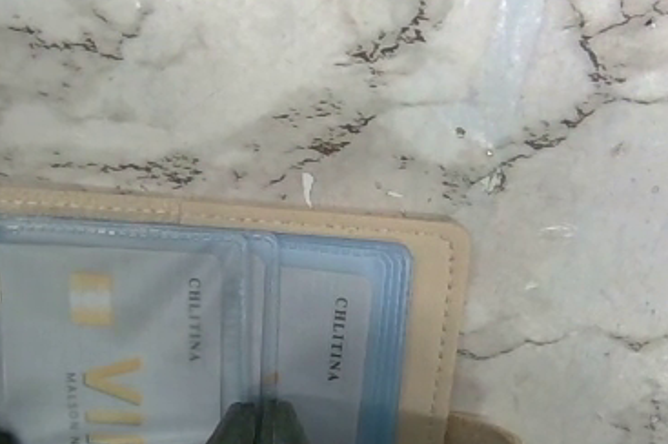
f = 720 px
If someone accidentally deleted half the image and the pale VIP credit card seen at <99, 379> vanished, which half went, left or right?
A. right
B. left
B
In a per-half count of items, which half's total, right or left, does the pale VIP credit card seen at <99, 379> add to?
A. right
B. left
B
